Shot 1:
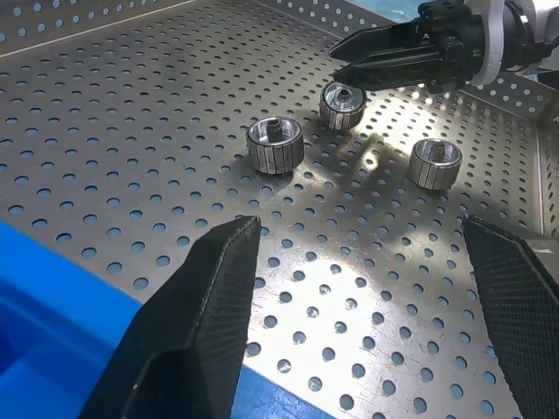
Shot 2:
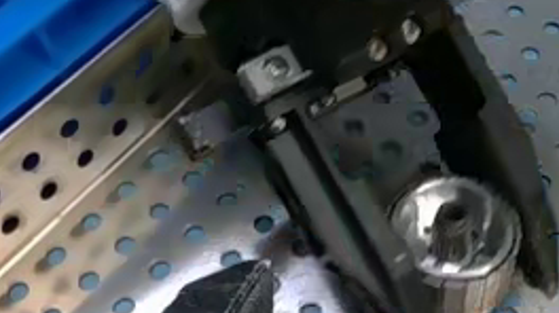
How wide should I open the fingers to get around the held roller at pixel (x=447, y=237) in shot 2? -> 2.9 centimeters
